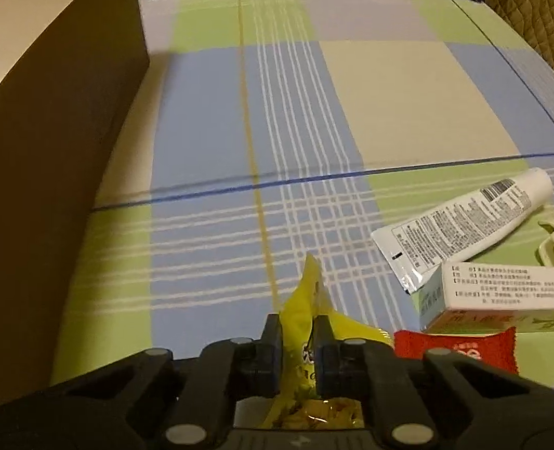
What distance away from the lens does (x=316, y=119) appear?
0.909 feet

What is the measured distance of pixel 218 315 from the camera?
19.6 cm

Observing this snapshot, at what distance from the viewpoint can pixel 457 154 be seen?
0.26 m

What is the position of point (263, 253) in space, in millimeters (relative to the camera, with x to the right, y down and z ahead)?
(-7, 16, 216)

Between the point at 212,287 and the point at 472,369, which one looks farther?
the point at 212,287

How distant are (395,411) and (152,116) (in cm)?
27.2

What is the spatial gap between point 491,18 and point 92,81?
1.574ft

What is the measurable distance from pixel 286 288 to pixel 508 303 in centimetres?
11.5

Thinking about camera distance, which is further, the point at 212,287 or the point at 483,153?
the point at 483,153

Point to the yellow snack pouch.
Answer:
(311, 295)

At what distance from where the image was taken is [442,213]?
0.22 m

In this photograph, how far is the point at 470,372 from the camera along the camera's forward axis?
8.1 centimetres

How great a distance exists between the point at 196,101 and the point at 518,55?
36.3 cm

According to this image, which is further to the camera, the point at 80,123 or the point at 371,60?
the point at 371,60

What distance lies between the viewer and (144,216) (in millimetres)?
229

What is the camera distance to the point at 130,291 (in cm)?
20.2

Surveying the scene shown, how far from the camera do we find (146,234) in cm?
22.2

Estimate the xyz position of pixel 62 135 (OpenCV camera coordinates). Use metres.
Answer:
(-0.118, -0.049, 0.185)
